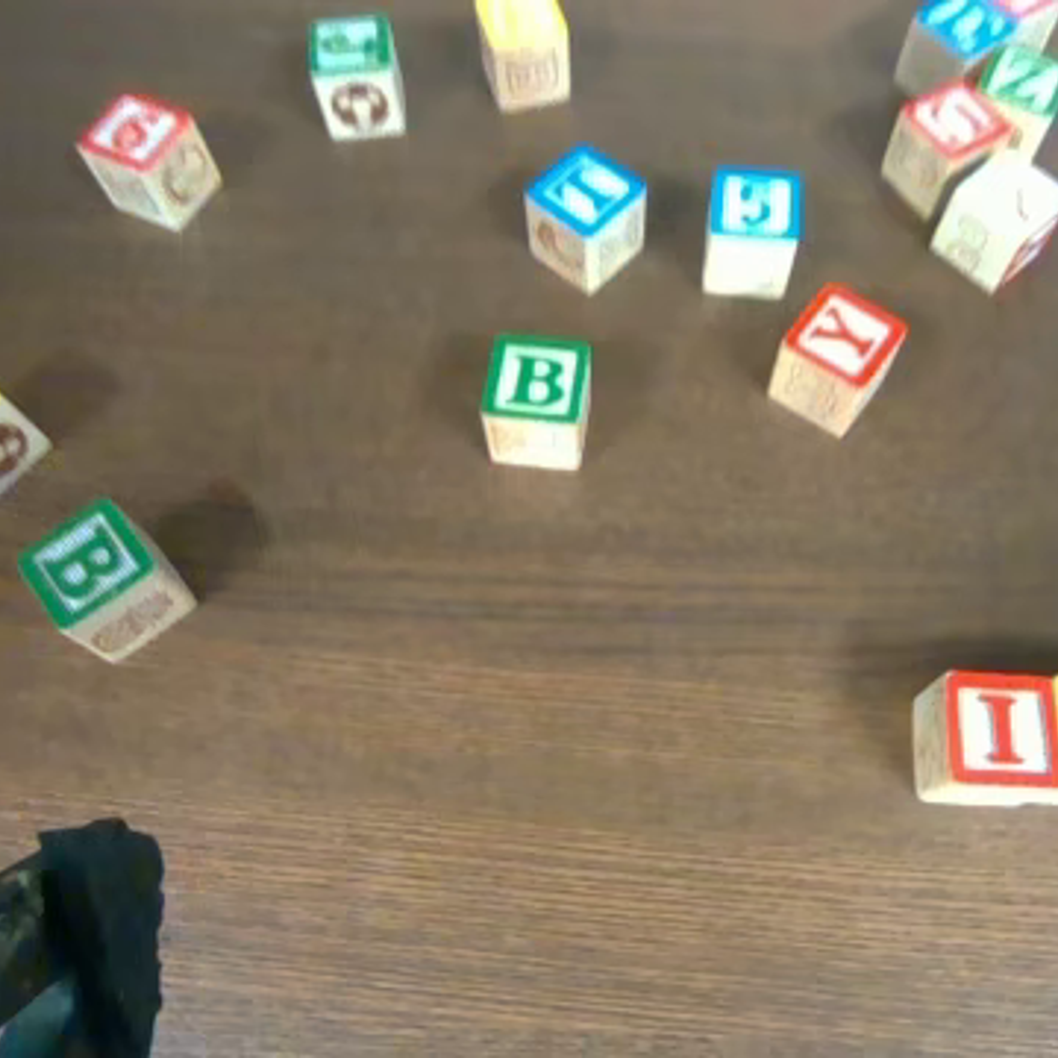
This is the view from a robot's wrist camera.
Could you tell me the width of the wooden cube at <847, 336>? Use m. approx. 0.032 m
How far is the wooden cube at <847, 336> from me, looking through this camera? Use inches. approx. 12.0 in
